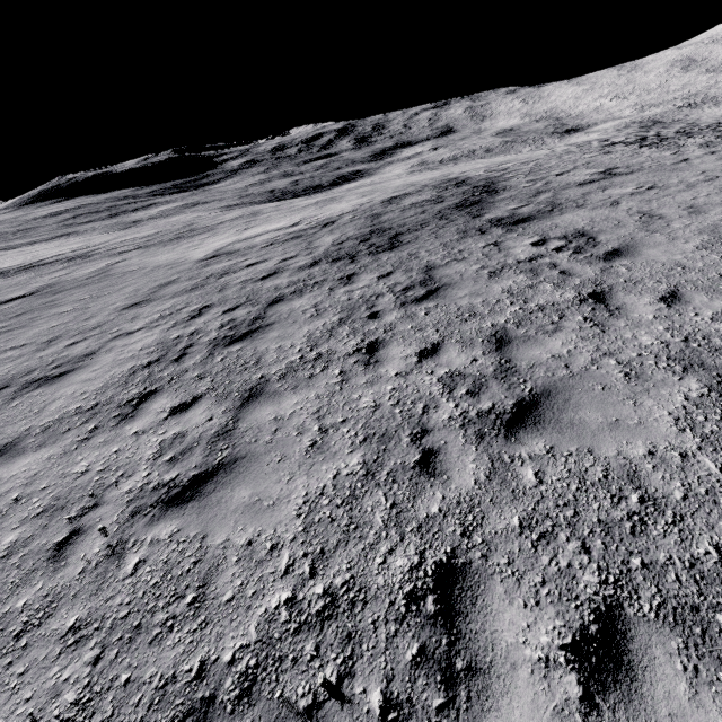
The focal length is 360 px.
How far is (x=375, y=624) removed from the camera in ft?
9.24

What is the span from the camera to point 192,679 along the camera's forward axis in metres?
2.73

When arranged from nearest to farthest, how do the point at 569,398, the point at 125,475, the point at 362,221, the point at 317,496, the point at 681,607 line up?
the point at 681,607
the point at 317,496
the point at 569,398
the point at 125,475
the point at 362,221

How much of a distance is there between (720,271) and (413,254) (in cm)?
657

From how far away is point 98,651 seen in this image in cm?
301

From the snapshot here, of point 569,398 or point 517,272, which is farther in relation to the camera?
point 517,272

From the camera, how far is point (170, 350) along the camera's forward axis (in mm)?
7938

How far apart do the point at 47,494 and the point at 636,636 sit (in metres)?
6.41

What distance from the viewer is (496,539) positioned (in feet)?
10.5

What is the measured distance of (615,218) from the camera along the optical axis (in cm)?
1002

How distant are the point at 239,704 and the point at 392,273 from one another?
858 cm

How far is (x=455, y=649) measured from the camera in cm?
260

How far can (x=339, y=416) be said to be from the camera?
496 centimetres

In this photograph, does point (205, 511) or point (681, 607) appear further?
point (205, 511)

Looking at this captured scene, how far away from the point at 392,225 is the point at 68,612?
14025mm

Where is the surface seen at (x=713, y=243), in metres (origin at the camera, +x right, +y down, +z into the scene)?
(7.33, -2.45, 7.51)

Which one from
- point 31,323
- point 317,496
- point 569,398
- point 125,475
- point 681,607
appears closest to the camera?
point 681,607

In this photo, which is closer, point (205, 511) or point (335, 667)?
point (335, 667)

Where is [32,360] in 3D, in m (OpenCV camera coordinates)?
(-8.11, -0.01, 8.90)

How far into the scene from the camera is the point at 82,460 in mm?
5199

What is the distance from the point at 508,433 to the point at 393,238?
979 centimetres

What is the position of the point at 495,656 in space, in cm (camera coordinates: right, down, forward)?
(94, 206, 253)

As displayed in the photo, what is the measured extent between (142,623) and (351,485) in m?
2.17
